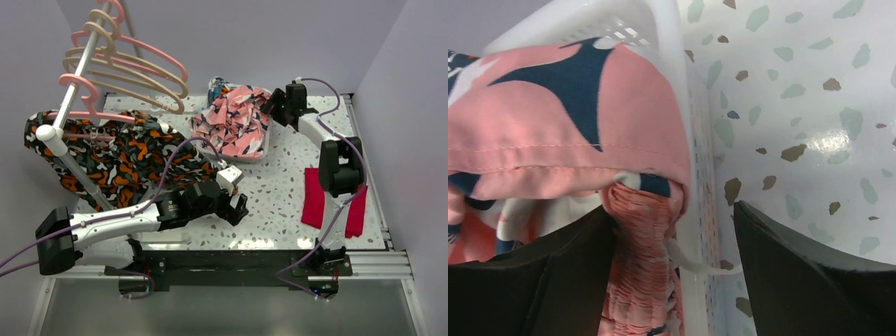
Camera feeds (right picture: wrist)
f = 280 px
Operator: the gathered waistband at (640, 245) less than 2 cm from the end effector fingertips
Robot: nope
